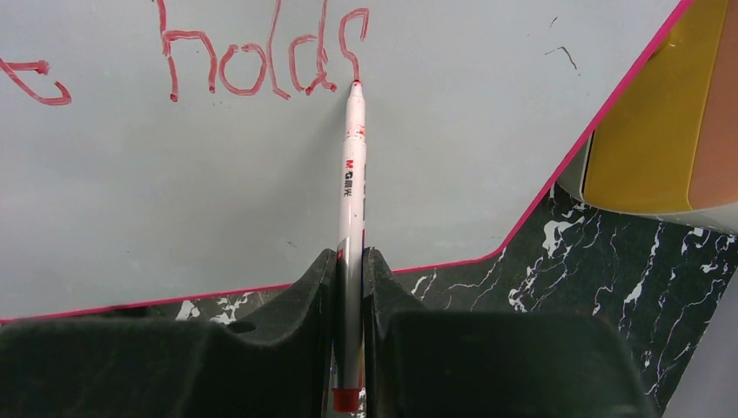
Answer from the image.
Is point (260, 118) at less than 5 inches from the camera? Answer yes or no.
No

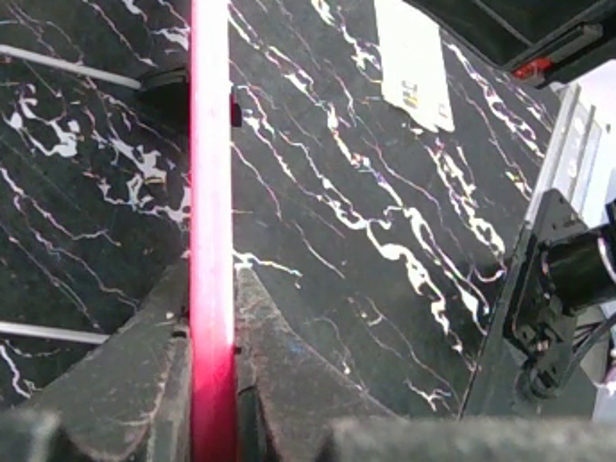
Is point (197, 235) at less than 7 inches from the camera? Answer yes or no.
Yes

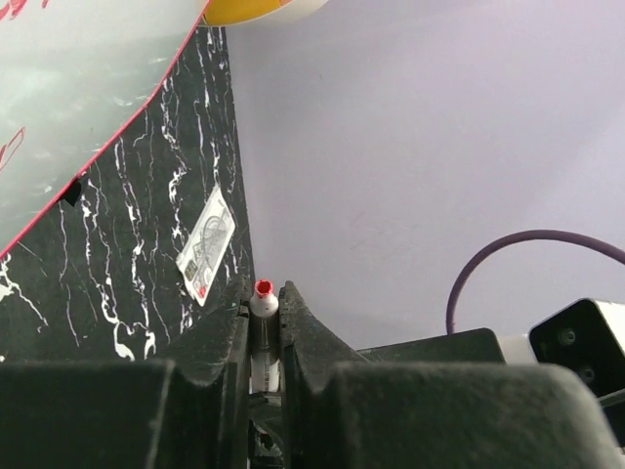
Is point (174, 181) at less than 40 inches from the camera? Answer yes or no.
Yes

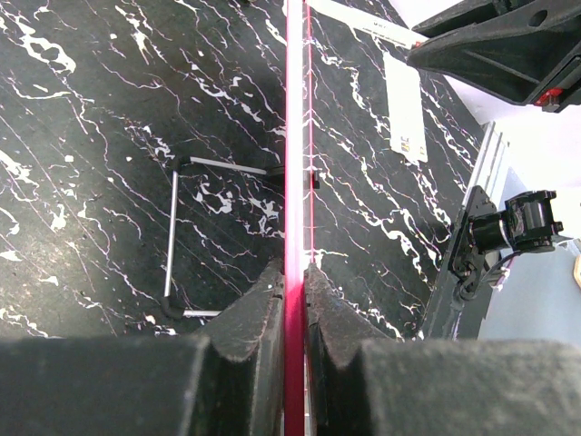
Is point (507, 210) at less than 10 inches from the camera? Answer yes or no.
No

